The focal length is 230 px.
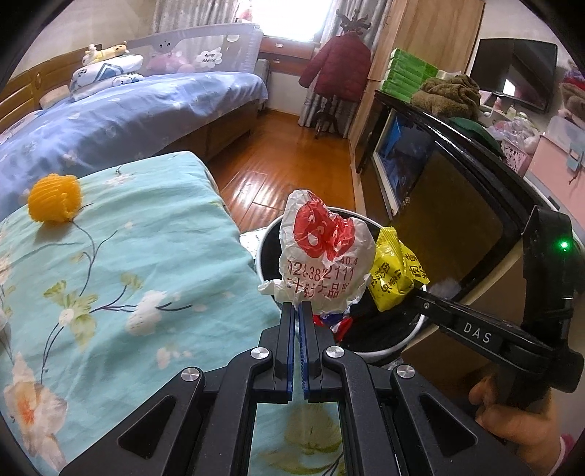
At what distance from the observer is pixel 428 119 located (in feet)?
1.597

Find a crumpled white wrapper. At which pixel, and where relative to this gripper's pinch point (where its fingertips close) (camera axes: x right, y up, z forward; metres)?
(322, 256), offset (0.013, 0.033, -0.009)

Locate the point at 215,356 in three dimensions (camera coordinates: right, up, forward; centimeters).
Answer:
(-5.0, -6.3, 12.6)

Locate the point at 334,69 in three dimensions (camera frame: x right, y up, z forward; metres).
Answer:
(0.287, 1.449, 1.395)

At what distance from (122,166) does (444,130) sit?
0.635 meters

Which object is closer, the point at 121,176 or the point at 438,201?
the point at 121,176

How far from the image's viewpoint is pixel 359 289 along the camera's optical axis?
0.427 feet

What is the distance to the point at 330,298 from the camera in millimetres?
126

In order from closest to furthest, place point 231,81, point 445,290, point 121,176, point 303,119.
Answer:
point 121,176 < point 445,290 < point 231,81 < point 303,119

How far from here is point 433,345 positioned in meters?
0.407

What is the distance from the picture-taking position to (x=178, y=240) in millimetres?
186

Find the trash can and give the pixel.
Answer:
(380, 352)

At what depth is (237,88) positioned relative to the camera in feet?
3.173

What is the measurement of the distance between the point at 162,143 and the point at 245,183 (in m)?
0.562

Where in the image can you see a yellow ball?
(55, 198)

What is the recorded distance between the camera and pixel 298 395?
0.129 meters

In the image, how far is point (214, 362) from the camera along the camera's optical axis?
123 millimetres

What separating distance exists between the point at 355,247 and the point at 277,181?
1160 mm

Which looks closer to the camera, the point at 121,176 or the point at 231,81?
the point at 121,176

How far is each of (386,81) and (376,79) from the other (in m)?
0.289

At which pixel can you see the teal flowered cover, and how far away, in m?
[121, 278], 0.144 m
